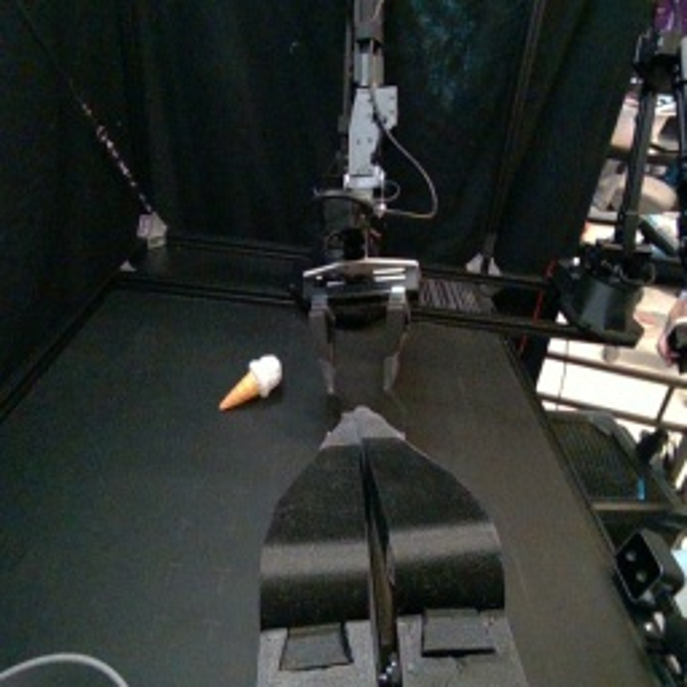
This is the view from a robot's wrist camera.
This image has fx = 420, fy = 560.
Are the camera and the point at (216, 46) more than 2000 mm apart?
no
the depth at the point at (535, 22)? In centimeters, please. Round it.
~86 cm
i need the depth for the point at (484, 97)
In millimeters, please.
~933 mm
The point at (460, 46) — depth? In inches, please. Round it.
~36 in
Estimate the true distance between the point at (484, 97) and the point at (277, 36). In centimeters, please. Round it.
~47 cm
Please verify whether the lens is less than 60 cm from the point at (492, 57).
no
